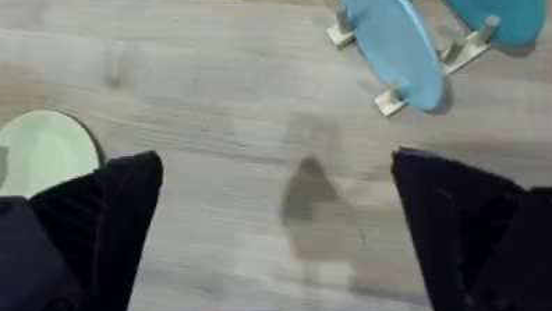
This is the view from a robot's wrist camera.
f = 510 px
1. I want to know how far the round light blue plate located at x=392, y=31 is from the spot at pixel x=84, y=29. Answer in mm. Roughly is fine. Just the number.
284
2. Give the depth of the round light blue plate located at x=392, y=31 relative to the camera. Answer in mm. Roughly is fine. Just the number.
332
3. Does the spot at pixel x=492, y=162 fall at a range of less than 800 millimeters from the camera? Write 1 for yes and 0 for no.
1
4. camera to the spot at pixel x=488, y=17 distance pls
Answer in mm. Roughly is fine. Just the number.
329
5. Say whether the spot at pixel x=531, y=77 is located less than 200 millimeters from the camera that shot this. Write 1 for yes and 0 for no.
0
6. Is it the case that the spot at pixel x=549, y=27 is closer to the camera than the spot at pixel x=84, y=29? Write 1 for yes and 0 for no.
1
